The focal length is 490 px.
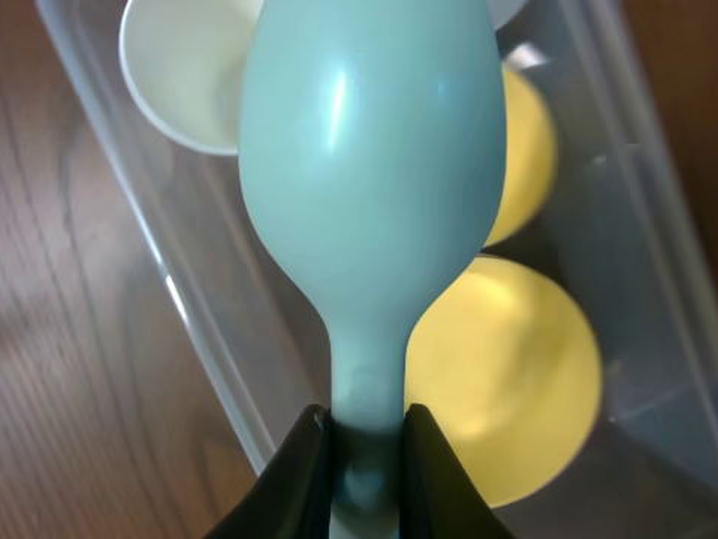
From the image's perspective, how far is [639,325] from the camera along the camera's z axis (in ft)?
0.943

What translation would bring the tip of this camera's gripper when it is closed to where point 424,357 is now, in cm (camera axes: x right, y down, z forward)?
(3.4, 1.2, 16.3)

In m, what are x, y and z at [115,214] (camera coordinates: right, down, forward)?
(-0.134, -0.030, 0.267)

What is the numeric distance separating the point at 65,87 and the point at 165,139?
59mm

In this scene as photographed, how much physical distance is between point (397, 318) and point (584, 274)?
0.240 metres

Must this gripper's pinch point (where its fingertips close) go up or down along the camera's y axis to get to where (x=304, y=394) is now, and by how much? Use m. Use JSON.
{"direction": "down", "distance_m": 0.038}

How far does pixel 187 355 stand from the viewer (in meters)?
0.276

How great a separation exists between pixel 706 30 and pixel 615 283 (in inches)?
6.03

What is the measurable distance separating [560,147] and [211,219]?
201mm

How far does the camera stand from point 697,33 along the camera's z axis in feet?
0.896

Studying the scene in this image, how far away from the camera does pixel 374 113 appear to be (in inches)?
2.67

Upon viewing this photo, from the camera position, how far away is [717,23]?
273 millimetres

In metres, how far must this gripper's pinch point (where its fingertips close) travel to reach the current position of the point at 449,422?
0.176

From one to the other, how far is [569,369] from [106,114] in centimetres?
27.4

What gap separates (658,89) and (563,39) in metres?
0.063

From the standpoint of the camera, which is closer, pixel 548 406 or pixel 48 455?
pixel 548 406

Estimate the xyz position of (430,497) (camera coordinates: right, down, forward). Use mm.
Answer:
(9, 30, 64)

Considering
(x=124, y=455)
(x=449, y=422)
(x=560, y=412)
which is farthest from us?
(x=124, y=455)

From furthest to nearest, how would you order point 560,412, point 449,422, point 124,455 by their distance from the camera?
point 124,455 > point 449,422 > point 560,412

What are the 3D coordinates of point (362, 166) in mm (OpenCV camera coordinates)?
(1, -15, 69)

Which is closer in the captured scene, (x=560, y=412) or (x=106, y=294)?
(x=560, y=412)

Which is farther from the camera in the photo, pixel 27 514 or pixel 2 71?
pixel 27 514

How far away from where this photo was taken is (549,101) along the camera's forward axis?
0.273 meters

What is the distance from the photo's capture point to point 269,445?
0.283m

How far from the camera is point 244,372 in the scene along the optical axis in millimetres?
279

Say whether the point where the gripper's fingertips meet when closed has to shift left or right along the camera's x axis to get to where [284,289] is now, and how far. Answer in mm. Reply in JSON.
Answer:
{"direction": "left", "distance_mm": 42}

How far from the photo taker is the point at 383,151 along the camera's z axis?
0.069m
